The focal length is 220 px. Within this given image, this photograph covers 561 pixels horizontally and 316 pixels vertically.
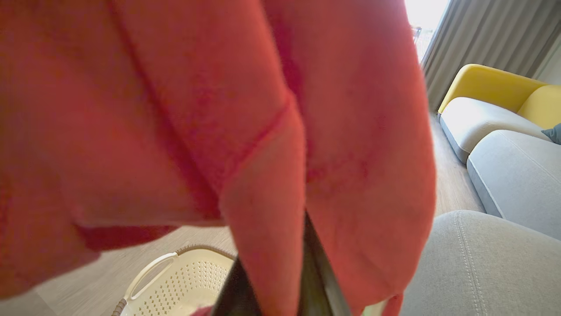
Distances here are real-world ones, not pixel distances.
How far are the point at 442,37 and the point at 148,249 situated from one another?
374.9cm

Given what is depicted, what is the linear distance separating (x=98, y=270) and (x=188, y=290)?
24.6 centimetres

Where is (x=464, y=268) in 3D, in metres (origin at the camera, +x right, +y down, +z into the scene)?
(0.280, 0.165, 0.322)

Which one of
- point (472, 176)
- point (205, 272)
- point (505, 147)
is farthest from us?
point (472, 176)

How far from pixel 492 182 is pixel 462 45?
2.617m

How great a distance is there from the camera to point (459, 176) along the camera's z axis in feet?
4.399

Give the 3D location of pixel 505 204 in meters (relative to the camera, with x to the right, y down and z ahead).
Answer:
(0.935, 0.185, 0.870)

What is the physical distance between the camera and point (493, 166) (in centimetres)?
107.3

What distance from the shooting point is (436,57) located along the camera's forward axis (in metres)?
2.858

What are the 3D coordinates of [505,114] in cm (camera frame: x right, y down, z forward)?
(165.8, -33.1, 153.9)

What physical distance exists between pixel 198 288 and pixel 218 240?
174 millimetres

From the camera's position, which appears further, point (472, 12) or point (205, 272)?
point (472, 12)

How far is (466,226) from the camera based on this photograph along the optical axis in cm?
39.4

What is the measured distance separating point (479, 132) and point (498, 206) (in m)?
0.691

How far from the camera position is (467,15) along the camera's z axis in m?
2.545

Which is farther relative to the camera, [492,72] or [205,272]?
[492,72]

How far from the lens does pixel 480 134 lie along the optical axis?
137.4 cm

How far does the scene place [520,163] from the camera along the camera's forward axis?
0.897 m

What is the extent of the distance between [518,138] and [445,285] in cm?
123.0

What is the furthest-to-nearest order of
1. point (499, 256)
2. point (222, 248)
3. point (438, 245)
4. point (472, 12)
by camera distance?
point (472, 12)
point (222, 248)
point (438, 245)
point (499, 256)

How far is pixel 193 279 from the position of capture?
49.2 cm

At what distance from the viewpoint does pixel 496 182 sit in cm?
99.3

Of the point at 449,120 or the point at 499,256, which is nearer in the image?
the point at 499,256
